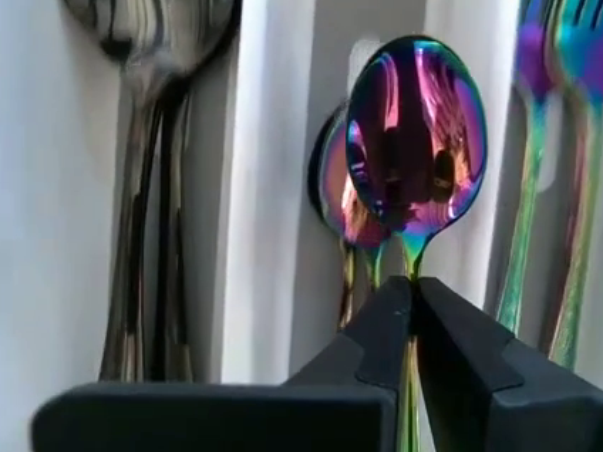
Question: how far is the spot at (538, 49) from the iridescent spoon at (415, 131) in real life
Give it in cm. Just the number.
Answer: 7.4

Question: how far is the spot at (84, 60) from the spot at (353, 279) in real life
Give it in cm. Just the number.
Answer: 9.6

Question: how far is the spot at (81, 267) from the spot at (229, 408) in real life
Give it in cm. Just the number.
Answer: 11.3

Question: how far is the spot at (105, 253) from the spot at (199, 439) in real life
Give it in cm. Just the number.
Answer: 11.4

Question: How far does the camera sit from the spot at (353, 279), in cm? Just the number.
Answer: 14.2

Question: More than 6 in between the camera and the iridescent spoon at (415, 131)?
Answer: No

